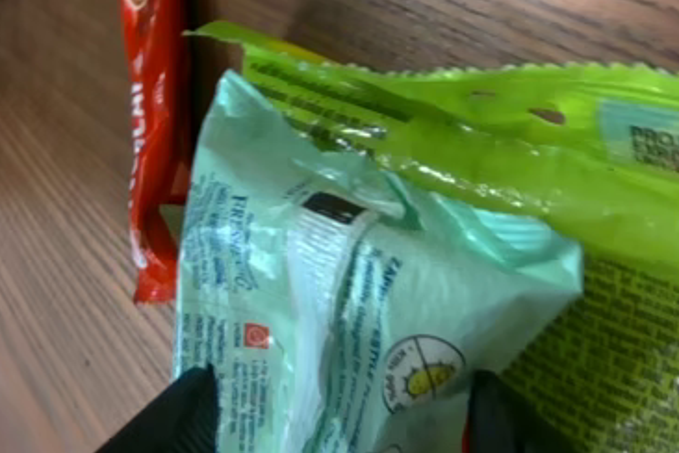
Am I, at my fingertips, closer than 2 in to the packet located at (366, 288)? (Y/N)

Y

